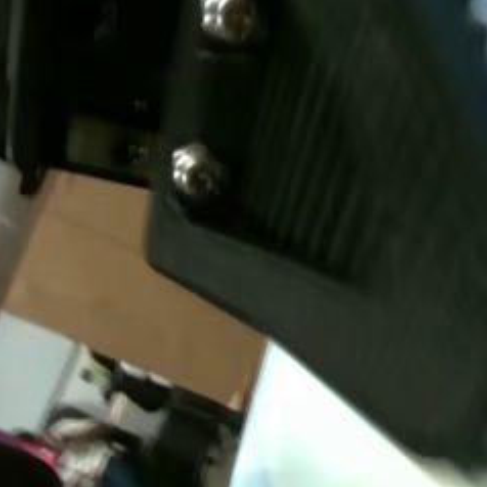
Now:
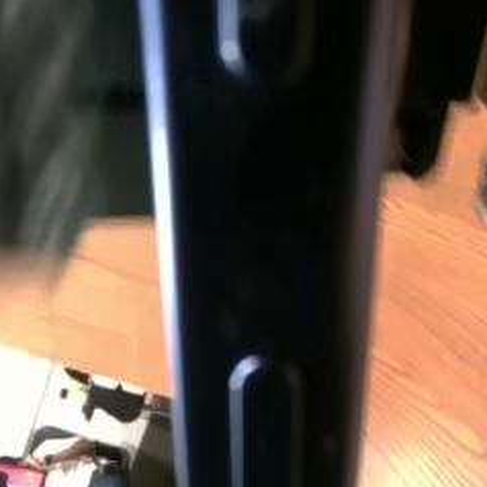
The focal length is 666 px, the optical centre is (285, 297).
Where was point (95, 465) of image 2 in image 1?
[109, 450]
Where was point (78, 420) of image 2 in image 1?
[98, 404]
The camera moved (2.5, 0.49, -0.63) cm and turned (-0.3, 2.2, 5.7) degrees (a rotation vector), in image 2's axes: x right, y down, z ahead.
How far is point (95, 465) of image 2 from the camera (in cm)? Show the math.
Match in image 1: (109, 450)
Lens distortion: small
Corrected for the turn = (109, 450) rotated by (0.3, -2.2, -5.7) degrees = (98, 466)
Disparity in x = 98 - 95 = 3 px, too small to triangulate
Estimated depth ≈ 354.8 cm
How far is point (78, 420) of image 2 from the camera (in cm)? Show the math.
Match in image 1: (98, 404)
Lens distortion: small
Corrected for the turn = (98, 404) rotated by (0.3, -2.2, -5.7) degrees = (82, 421)
Disparity in x = 82 - 78 = 4 px, too small to triangulate
Estimated depth ≈ 405.5 cm
